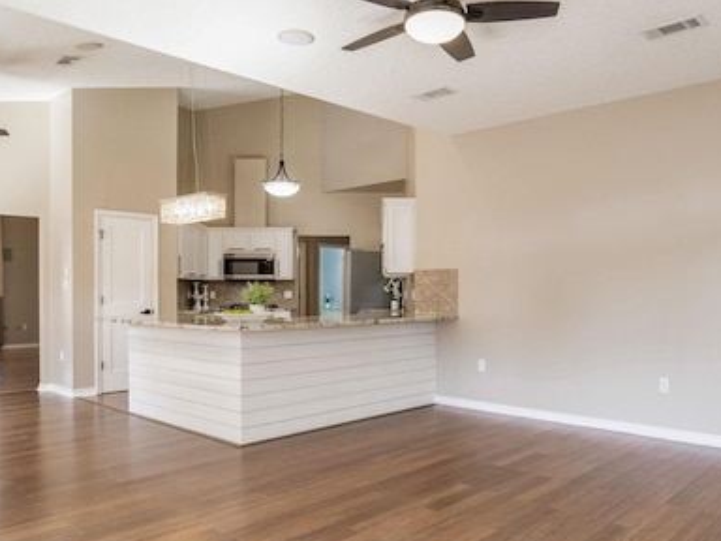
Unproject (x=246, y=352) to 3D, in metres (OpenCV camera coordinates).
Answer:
(-0.87, 0.64, 4.74)

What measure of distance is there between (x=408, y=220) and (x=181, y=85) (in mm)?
3403

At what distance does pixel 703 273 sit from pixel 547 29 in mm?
2285

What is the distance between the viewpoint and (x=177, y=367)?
17.7ft

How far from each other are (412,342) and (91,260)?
4.00 meters

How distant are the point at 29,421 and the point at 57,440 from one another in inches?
39.1

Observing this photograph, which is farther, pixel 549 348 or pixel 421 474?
pixel 549 348

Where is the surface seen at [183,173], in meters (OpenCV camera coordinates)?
(-2.72, -1.47, 9.67)

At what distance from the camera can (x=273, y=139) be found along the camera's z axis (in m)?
9.88

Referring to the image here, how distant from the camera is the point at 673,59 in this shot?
421 cm

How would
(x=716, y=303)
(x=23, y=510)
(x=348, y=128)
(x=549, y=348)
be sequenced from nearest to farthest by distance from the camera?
(x=23, y=510)
(x=716, y=303)
(x=549, y=348)
(x=348, y=128)

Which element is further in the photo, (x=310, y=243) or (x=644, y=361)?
(x=310, y=243)

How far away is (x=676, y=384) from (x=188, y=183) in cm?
773

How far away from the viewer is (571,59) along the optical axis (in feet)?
14.1

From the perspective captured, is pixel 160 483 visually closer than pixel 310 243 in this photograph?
Yes

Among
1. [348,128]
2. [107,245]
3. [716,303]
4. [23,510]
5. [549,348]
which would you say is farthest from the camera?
[348,128]

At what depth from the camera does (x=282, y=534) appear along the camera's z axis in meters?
2.91

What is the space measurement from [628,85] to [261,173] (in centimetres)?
624

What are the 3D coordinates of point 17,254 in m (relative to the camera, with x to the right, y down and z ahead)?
(-7.12, -0.30, 13.18)

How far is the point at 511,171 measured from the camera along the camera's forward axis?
19.3ft

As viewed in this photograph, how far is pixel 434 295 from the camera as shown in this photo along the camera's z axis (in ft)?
21.4

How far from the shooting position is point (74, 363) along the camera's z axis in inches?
285

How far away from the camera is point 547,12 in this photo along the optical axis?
300 centimetres
